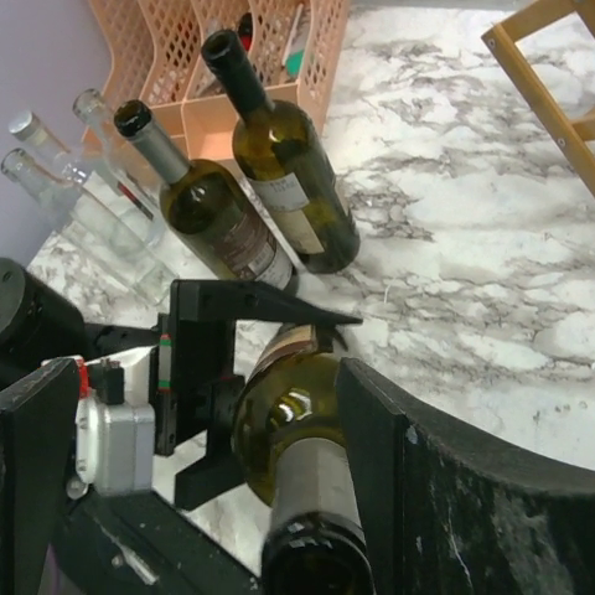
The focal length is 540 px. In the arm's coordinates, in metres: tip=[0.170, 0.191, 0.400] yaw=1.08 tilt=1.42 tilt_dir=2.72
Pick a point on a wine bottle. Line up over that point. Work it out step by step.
Wine bottle: at (308, 557)
Going straight down, the gripper lands at: (418, 531)
Offset right in the image ~ 0.016 m, after correcting for the viewing angle (in raw pixels, the point is left of the landing spot)
Offset up in the image ~ -0.046 m
Image right, in the arm's axes = (cos(yaw), sin(yaw)) = (cos(1.08), sin(1.08)) = (0.471, 0.882)
Image up, in the arm's axes = (-sin(yaw), cos(yaw)) = (-0.882, 0.471)
Move = offset right * image right + offset up * image up = 0.016 * (0.471, 0.882) + (-0.046) * (-0.882, 0.471) = (0.048, -0.008) m
New position = tip + move = (0.170, 0.191) + (0.048, -0.008) = (0.218, 0.183) m
Length of the move = sqrt(0.048**2 + (-0.008)**2) = 0.049 m
Lined up to begin with (within 0.02 m)? 0.049 >= 0.02, so no
